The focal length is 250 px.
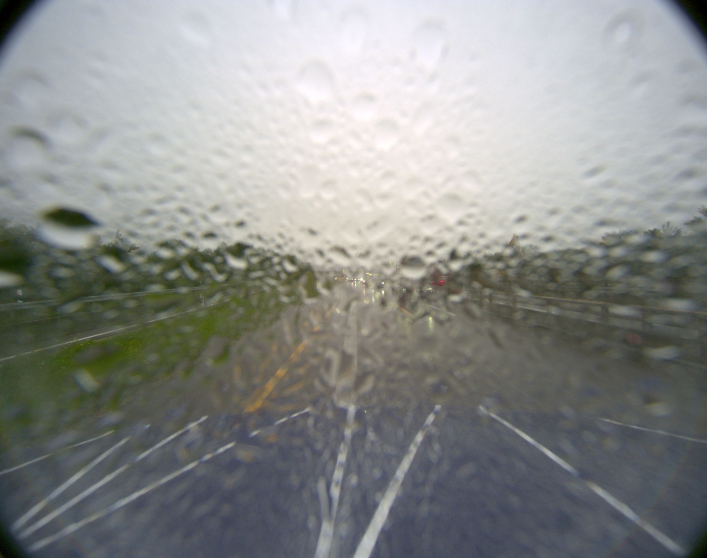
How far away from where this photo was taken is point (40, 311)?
14283mm

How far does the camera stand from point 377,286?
3638 centimetres

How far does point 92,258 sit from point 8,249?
511 centimetres

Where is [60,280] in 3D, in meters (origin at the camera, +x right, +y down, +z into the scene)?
(-19.04, -0.07, 16.03)

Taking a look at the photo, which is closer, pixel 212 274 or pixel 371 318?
pixel 371 318

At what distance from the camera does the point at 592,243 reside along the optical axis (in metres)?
42.3

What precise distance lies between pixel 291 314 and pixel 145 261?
2494 cm

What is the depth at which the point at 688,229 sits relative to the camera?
29101mm

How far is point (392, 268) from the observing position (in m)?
56.0

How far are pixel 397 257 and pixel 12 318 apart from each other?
151 feet

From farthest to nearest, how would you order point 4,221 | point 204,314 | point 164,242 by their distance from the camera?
point 164,242, point 4,221, point 204,314

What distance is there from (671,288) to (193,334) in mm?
18440

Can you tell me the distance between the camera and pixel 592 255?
41000 mm

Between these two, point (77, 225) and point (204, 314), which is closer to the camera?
point (204, 314)

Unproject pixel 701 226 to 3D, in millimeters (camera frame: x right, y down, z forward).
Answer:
(38969, -6169, 27928)

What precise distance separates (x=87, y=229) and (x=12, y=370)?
64.8 feet

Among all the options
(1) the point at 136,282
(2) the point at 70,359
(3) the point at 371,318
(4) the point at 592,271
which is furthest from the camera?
(4) the point at 592,271

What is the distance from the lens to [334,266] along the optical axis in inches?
2284

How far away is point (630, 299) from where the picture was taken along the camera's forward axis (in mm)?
12062

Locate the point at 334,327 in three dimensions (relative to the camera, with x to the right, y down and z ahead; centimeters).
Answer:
(-69, 154, 833)

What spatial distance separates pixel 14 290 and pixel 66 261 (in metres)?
3.28

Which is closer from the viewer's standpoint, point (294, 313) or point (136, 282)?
point (294, 313)

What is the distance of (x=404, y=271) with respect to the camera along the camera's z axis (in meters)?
49.9
